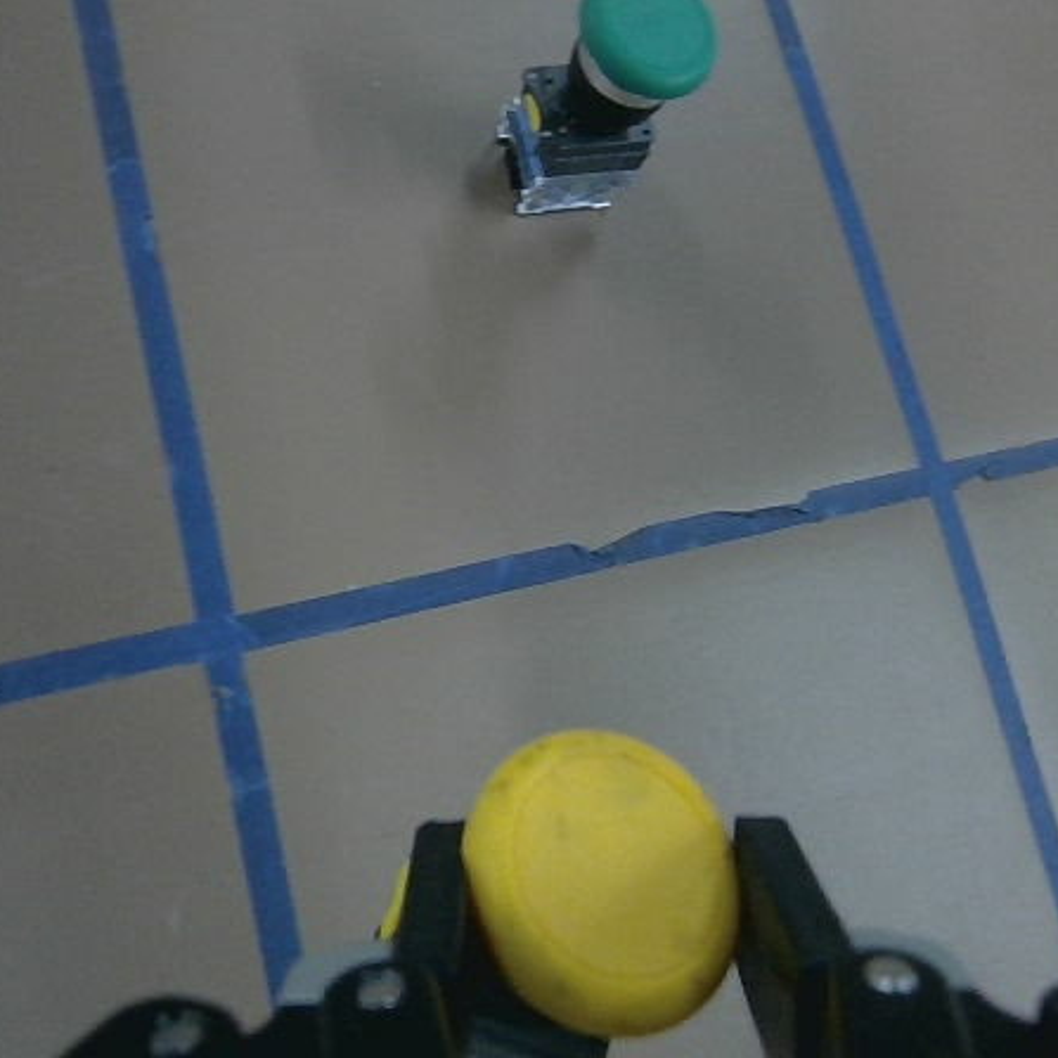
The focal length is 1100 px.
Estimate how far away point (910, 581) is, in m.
0.357
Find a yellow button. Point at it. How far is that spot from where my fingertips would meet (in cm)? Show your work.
Where the fingertips would meet: pixel (599, 886), depth ≈ 16.0 cm
Yellow button: pixel (595, 846), depth ≈ 14.6 cm
Ahead = object depth - fingertip depth = 14.6 - 16.0 = -1.4 cm
Right of the fingertips ≈ -0.2 cm
Down from the fingertips ≈ -1.0 cm
Total distance = √(ahead² + right² + down²) = √((-1.4)² + (-0.2)² + (-1.0)²) = 1.7 cm
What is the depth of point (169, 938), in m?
0.268
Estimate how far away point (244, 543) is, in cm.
29.5
